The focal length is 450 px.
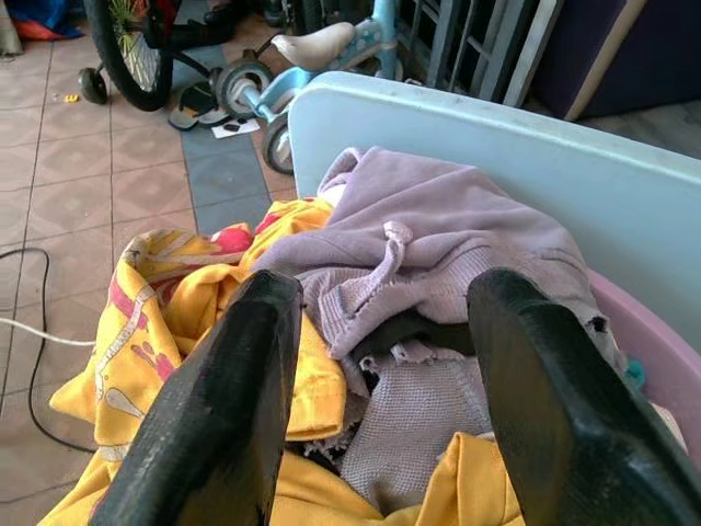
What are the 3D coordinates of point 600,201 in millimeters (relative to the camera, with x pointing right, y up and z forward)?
(164, 38, 290)

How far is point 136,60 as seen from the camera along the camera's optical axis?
119.3 centimetres

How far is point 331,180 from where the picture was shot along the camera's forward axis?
31.2 centimetres

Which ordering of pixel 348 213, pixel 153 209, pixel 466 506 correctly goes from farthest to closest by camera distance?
pixel 153 209, pixel 348 213, pixel 466 506

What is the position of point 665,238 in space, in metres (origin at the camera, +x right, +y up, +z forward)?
(0.205, 0.013, 0.287)

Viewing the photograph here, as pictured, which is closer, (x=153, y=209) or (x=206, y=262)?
(x=206, y=262)

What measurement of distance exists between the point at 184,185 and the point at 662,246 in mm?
1052

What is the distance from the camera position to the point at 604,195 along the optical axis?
11.34 inches

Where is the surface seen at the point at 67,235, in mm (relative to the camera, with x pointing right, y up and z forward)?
(-655, 54, 1023)

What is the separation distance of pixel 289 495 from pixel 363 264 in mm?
98

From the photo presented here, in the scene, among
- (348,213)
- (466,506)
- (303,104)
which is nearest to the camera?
(466,506)

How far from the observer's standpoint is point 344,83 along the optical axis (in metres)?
0.316

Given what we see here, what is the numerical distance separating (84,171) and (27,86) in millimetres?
469

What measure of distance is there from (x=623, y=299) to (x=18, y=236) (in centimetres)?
119.6

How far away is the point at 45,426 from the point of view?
0.792 m

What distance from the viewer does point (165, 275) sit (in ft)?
0.668

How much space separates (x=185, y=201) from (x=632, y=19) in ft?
3.807

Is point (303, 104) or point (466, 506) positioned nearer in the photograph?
point (466, 506)

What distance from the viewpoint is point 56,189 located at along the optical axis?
1102 mm

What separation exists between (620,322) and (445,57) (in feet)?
3.319

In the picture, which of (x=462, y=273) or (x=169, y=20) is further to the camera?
(x=169, y=20)

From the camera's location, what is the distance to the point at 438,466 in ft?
0.534

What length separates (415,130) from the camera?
311 mm
